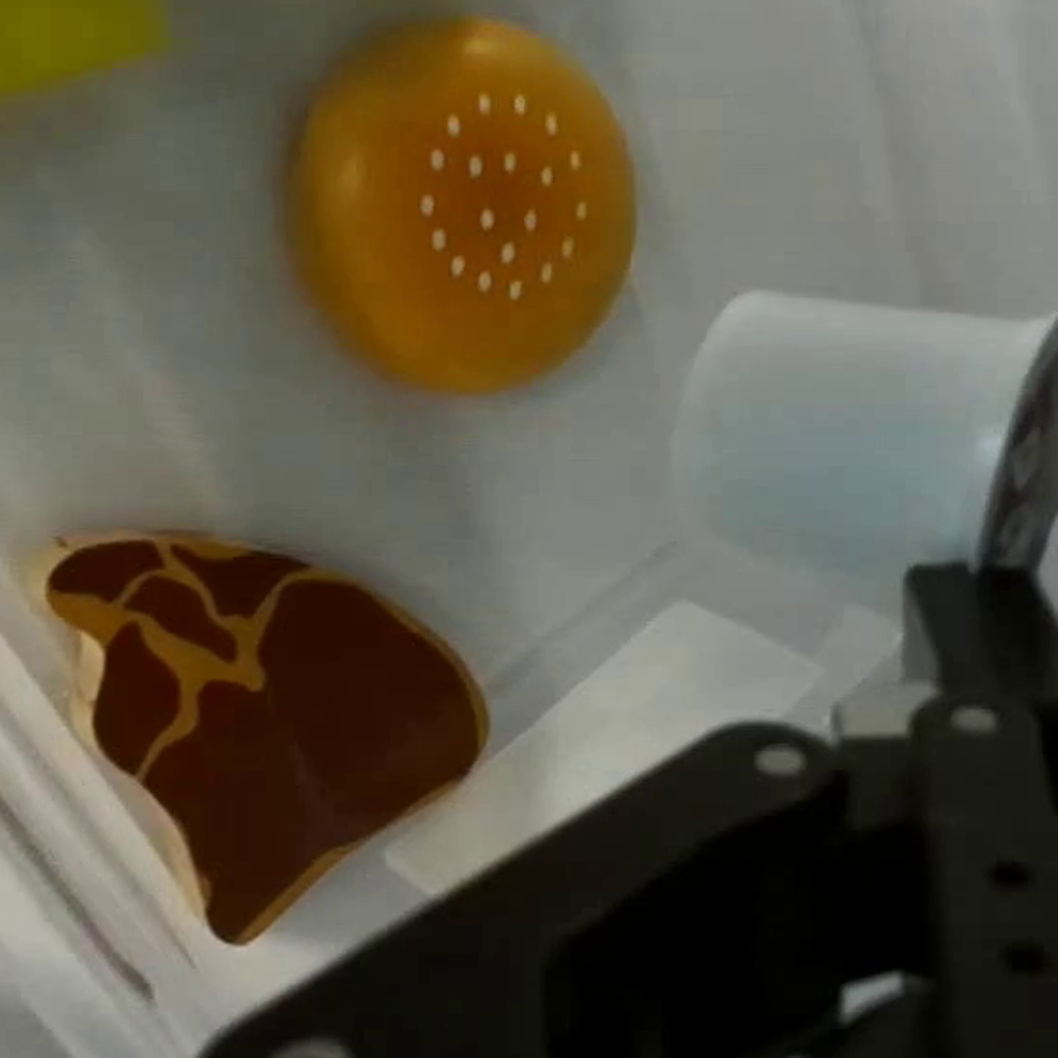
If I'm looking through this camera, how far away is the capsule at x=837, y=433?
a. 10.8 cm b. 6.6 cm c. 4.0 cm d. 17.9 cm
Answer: d
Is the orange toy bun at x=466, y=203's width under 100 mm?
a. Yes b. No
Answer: a
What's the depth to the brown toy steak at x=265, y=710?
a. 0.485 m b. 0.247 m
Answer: b
